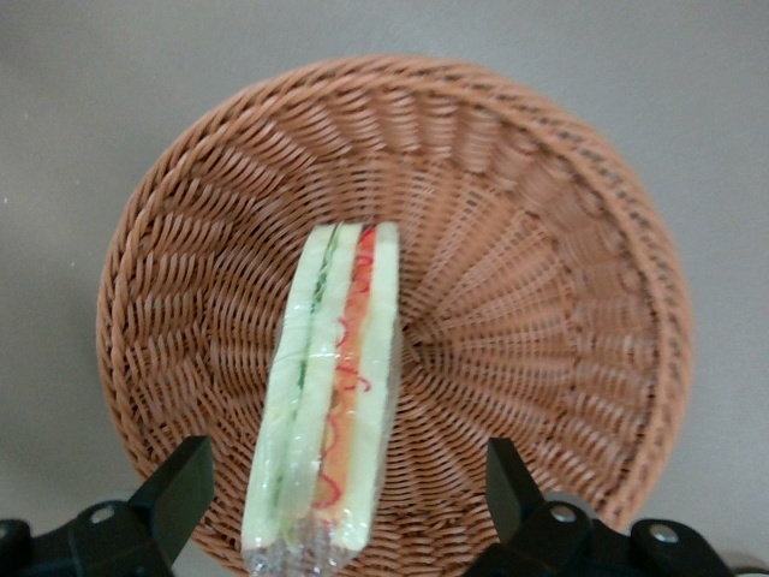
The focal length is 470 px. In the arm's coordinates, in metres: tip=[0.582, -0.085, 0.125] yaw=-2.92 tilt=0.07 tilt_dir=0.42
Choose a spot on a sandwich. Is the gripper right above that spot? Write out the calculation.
Sandwich: pixel (327, 391)
Going straight down, the gripper lands at: (360, 416)
Offset right in the picture ≈ -0.015 m
Offset up in the picture ≈ 0.008 m
Picture right, in the arm's axes = (cos(yaw), sin(yaw)) = (cos(-2.92), sin(-2.92)) = (-0.976, -0.220)
Picture up, in the arm's axes = (-sin(yaw), cos(yaw)) = (0.220, -0.976)
Move = offset right · picture right + offset up · picture up = -0.015 · (-0.976, -0.220) + 0.008 · (0.220, -0.976) = (0.016, -0.005) m
Goal = tip + move = (0.582, -0.085) + (0.016, -0.005) = (0.598, -0.090) m
Distance to move = √(0.016² + (-0.005)²) = 0.017 m
Lined up (within 0.02 m)? 0.017 < 0.02, so yes
